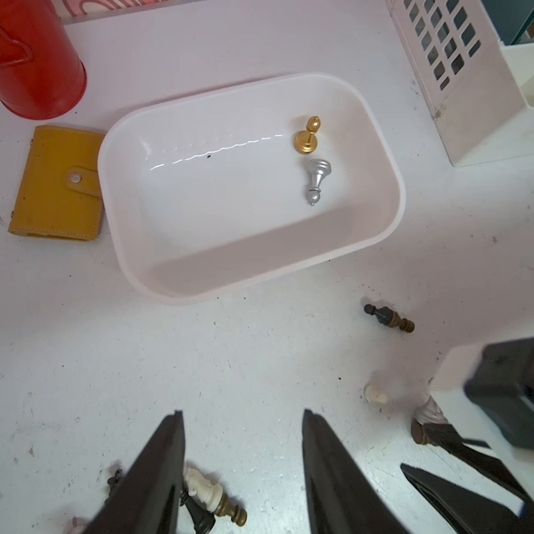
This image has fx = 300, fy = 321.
The correct sideways move for the gripper to avoid the yellow wallet located at 58,185 is to the right.
direction to move the white storage box located at 385,175 to reach the yellow wallet located at 58,185, left or right: left
The white storage box located at 385,175, compared to the white knight located at 205,489, appears on the right side in the image.
The vertical direction in the image that takes the gripper toward the yellow wallet located at 58,185 is up.
